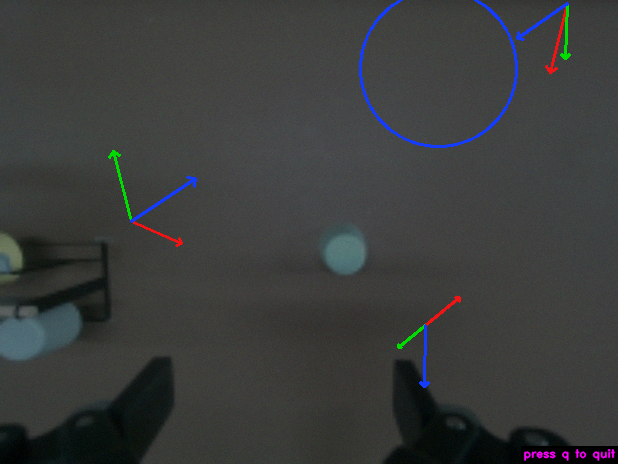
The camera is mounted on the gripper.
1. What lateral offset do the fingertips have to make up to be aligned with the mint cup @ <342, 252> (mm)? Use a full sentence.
Centering the tool tip on the mint cup @ <342, 252> calls for a sideways translation of 56 millimetres right.
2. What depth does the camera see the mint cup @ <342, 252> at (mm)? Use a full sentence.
As far as I can tell, the mint cup @ <342, 252> is 507 millimetres from the camera.
